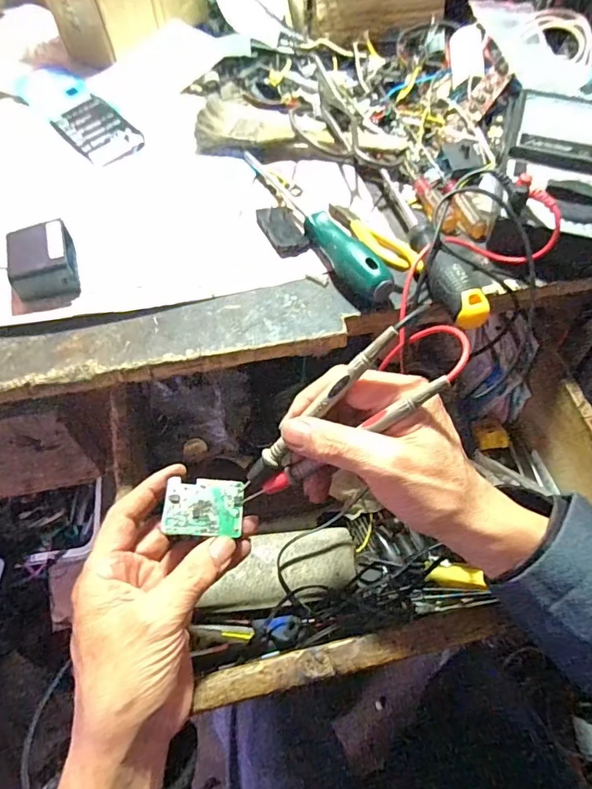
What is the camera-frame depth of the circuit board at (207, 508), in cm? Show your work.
Opposite edges: (162, 509), (243, 509)
True span across the line of sight ≈ 5.2 cm
Apparent span = 243 - 162 = 81 px
Focal length ≈ 490 px
Distance = focal length × true span / apparent span = 490 × 5.2 / 81 = 31.5 cm
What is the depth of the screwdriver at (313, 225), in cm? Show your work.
Opposite edges: (243, 154), (389, 300)
True span across the line of sight ≈ 16.6 cm
Apparent span = √((389 - 243)² + (300 - 154)²) = 206 px
Distance = focal length × true span / apparent span = 490 × 16.6 / 206 = 39.5 cm
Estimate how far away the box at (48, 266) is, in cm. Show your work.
Opposite edges: (43, 222), (43, 301)
True span across the line of sight ≈ 5.7 cm
Apparent span = 301 - 222 = 79 px
Distance = focal length × true span / apparent span = 490 × 5.7 / 79 = 35.4 cm
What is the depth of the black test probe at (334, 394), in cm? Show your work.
Opposite edges: (400, 328), (246, 485)
True span across the line of sight ≈ 13.0 cm
Apparent span = √((400 - 246)² + (485 - 328)²) = 220 px
Distance = focal length × true span / apparent span = 490 × 13.0 / 220 = 29.0 cm
